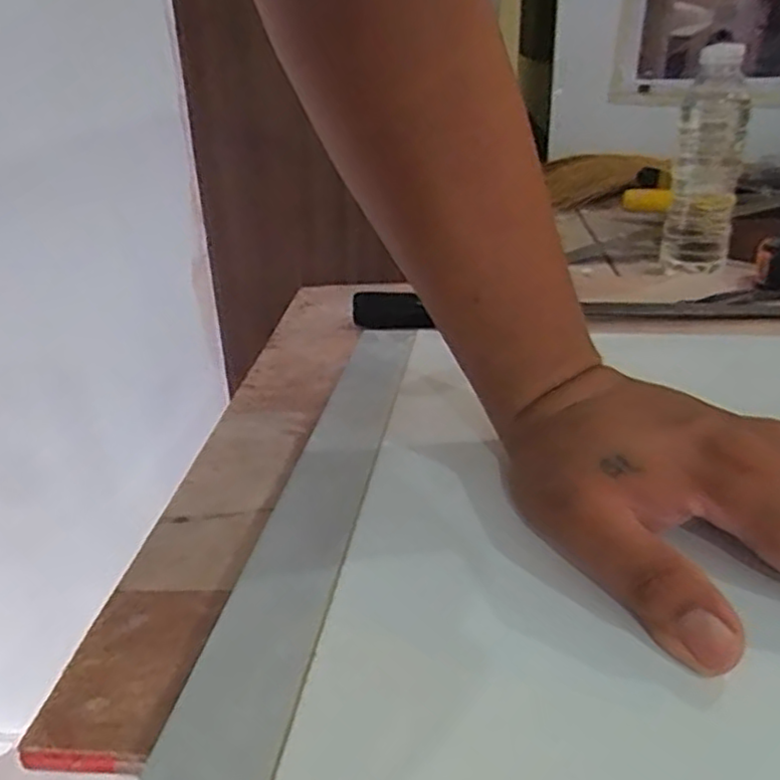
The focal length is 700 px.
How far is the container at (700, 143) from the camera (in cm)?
58.8
